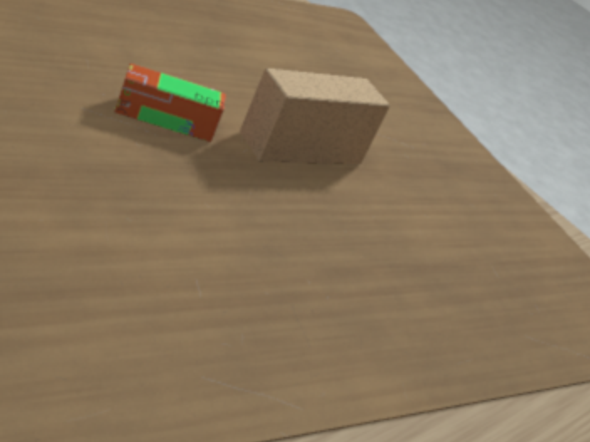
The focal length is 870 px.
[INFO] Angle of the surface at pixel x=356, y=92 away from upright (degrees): 89
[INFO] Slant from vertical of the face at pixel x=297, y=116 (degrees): 0
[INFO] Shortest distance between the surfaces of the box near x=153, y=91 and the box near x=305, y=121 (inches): 0.6
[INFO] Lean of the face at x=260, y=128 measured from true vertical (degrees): 0
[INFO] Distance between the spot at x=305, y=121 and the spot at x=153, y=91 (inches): 3.4
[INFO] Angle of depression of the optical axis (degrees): 33
